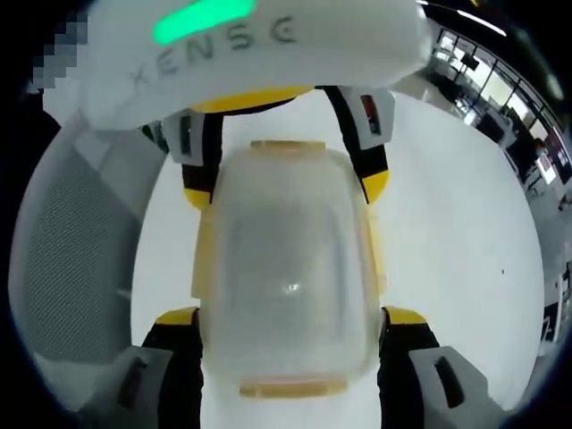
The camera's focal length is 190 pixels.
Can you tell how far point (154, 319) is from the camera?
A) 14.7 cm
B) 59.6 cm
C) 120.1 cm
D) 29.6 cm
A
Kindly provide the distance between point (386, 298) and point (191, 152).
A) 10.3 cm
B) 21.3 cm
B
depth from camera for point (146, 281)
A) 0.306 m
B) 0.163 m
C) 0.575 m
B
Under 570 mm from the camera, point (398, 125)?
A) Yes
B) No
A
